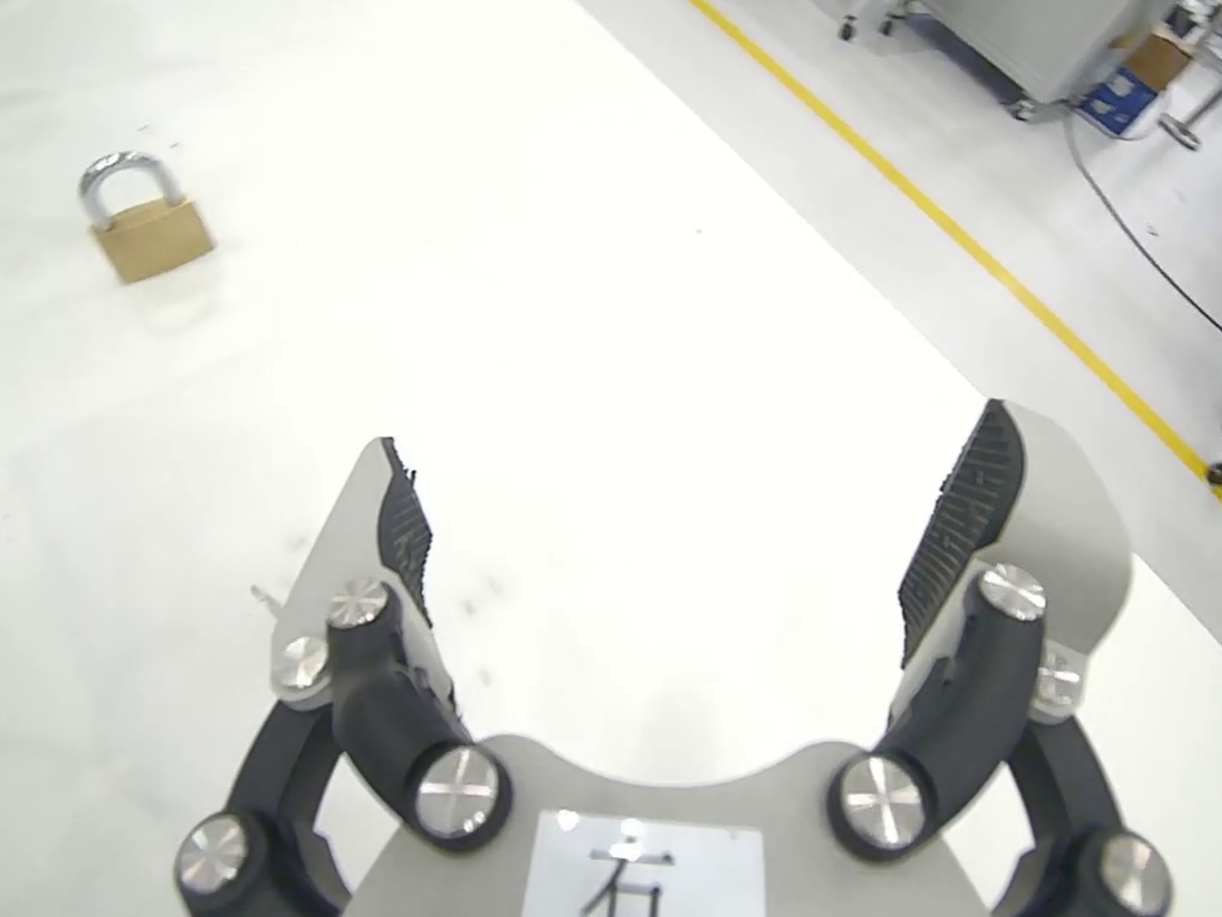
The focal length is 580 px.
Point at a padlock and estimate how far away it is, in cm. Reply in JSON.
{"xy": [149, 239], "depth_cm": 25.4}
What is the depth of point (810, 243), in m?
0.43
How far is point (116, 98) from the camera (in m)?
0.31
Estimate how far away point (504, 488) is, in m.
0.27
